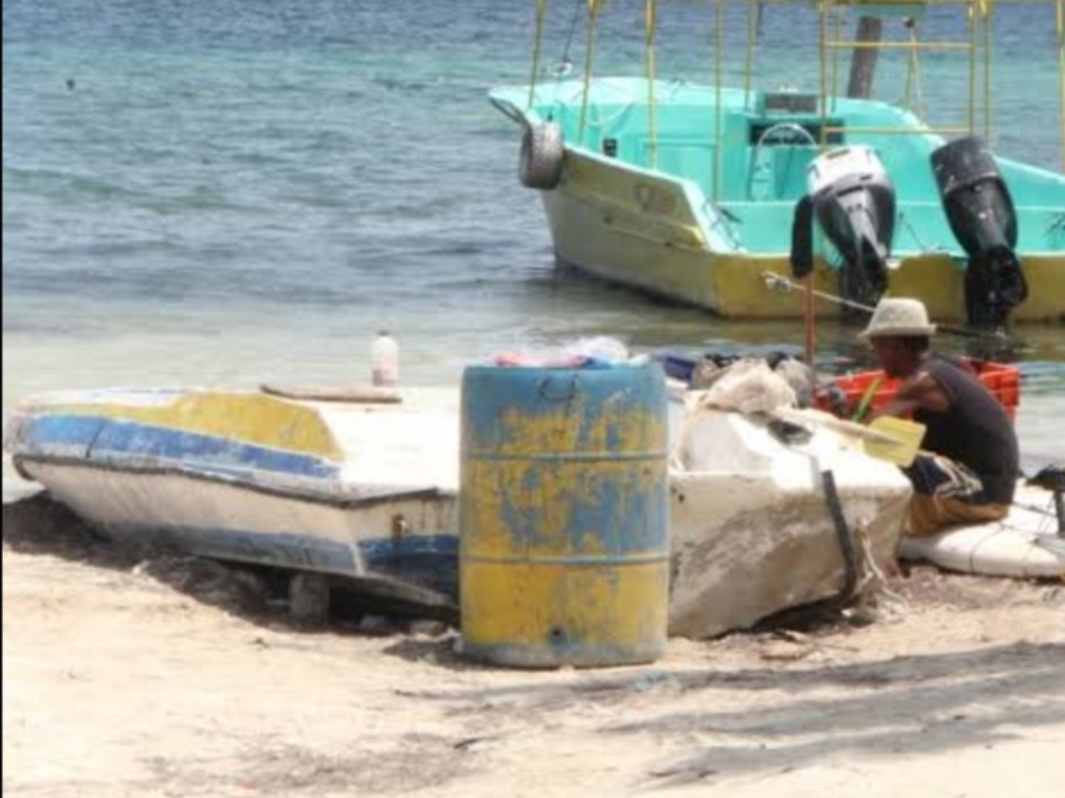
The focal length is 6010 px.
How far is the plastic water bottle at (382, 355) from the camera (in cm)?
2118.7
